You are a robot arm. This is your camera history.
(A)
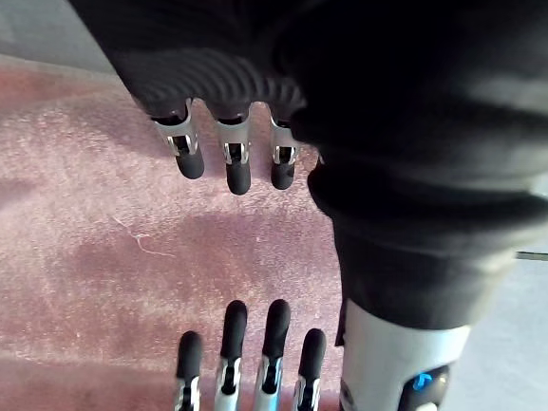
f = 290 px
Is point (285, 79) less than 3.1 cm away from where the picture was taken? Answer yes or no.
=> no
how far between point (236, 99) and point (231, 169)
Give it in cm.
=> 9.5 cm
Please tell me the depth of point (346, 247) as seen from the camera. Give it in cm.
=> 6.9 cm
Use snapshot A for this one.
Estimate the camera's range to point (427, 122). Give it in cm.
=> 5.0 cm
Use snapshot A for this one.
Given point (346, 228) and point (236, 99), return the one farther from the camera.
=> point (236, 99)
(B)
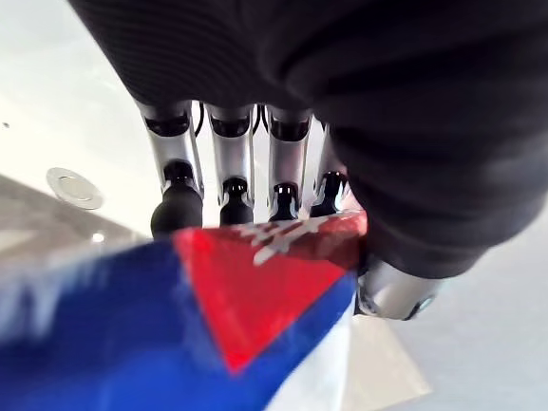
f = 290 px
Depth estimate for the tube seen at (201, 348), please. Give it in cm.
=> 6.3 cm
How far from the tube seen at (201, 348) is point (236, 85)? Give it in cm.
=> 6.4 cm
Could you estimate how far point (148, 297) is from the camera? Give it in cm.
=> 6.1 cm
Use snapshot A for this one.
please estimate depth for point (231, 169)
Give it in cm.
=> 18.0 cm
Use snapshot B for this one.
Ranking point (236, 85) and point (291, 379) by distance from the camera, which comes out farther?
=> point (291, 379)
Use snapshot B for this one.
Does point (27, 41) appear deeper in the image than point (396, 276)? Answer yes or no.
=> yes
